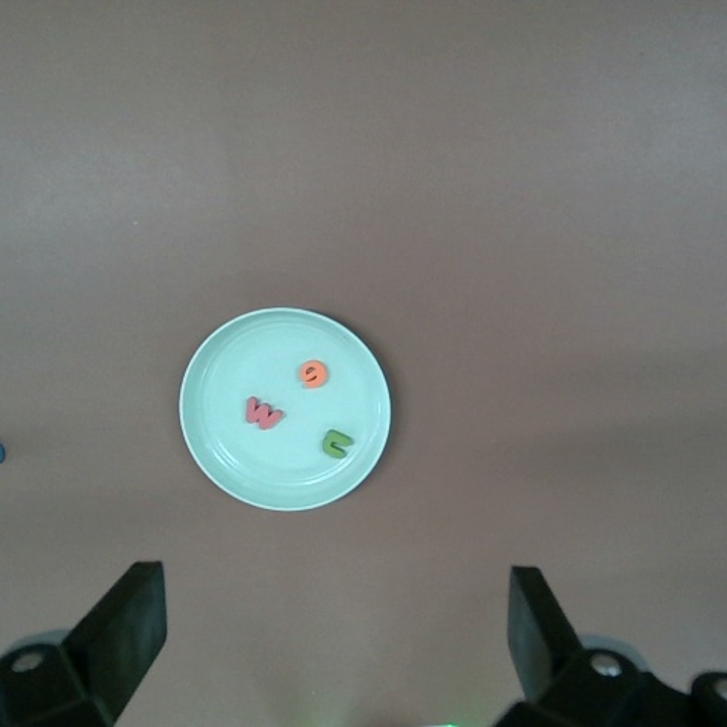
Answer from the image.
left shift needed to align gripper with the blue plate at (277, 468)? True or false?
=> True
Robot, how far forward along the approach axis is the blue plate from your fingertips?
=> 41.5 centimeters more.
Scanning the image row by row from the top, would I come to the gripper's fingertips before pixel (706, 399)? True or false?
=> False.
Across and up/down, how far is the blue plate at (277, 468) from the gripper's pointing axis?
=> The gripper should go 8.8 centimeters to the left and 9.2 centimeters down.
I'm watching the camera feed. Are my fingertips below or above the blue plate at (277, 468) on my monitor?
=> The fingertips appear below the blue plate at (277, 468) in the picture.
